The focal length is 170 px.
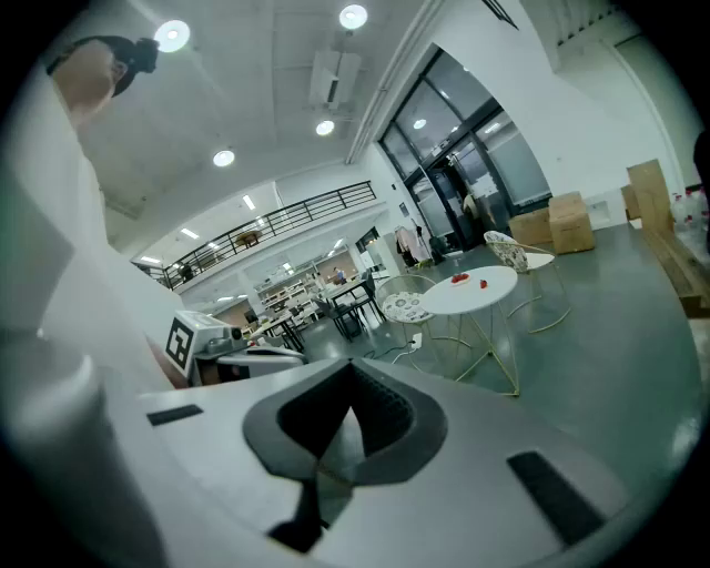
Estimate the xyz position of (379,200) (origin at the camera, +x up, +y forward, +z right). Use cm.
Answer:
(279.1, 554.3, 92.4)

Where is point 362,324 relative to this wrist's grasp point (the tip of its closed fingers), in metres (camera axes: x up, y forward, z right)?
(-0.716, 2.693, 0.152)

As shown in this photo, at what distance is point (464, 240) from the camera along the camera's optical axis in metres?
4.049

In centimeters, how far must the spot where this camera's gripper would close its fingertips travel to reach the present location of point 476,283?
85.2

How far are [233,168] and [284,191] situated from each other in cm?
173.7

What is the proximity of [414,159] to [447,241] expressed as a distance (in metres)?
2.616

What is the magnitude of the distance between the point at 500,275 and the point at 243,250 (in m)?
5.566

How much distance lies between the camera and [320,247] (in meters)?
5.344

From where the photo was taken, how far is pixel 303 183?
5077mm

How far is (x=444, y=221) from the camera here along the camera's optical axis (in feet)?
14.237

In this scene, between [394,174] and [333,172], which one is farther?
[333,172]

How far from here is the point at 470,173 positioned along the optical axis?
301.6cm

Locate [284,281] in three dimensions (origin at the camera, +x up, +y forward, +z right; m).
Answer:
(-0.054, 4.947, -2.129)

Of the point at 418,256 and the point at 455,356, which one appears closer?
the point at 455,356

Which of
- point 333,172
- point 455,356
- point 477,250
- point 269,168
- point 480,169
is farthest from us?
point 333,172

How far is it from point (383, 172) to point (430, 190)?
5.750ft

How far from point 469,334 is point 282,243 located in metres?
4.861

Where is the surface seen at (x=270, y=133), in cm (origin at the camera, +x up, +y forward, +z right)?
(397.7, 342.1, -227.5)

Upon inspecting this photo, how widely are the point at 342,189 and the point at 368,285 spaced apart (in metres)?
4.186

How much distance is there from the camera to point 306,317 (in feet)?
14.997

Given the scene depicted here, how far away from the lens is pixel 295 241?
4.742 meters

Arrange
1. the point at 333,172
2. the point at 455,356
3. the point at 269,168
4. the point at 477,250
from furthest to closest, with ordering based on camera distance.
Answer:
the point at 333,172
the point at 269,168
the point at 477,250
the point at 455,356

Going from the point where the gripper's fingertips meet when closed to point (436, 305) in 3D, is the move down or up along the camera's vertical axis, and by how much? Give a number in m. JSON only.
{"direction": "down", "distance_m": 0.068}

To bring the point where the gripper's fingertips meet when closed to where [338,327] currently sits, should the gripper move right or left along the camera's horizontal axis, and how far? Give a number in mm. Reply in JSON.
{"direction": "left", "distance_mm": 243}

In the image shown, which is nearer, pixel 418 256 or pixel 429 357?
pixel 429 357

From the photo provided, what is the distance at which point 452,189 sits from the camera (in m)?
3.670

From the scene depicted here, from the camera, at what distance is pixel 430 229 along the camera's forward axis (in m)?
4.885
